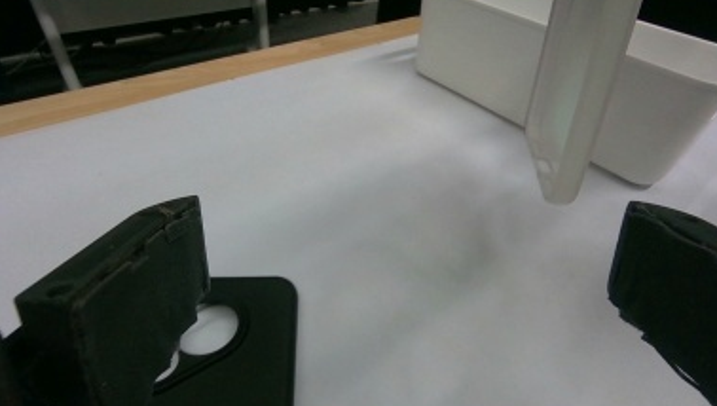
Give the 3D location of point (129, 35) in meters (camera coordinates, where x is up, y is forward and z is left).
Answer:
(0.773, 1.906, 1.050)

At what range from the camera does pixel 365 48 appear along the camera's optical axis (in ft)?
1.665

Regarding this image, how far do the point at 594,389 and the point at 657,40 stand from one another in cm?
30.5

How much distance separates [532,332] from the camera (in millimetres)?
221

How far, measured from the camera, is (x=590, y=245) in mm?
274

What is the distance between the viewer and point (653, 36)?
1.123 ft

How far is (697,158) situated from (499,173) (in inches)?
7.93

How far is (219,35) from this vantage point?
2102 mm

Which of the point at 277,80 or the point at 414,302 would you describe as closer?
the point at 414,302

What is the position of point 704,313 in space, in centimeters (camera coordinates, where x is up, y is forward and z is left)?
(-1.9, 6.8, -5.9)

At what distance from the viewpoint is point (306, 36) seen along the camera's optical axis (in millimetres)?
2217

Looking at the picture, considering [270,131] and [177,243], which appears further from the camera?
[270,131]

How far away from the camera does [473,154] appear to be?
34.6 centimetres

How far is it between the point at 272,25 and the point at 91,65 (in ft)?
3.080

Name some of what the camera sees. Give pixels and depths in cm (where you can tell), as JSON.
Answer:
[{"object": "translucent case", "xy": [583, 76]}, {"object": "black case", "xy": [243, 350], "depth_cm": 19.4}]

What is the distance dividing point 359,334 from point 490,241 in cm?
11.2

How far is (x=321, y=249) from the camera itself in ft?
0.841

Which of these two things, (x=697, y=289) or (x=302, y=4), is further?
(x=302, y=4)
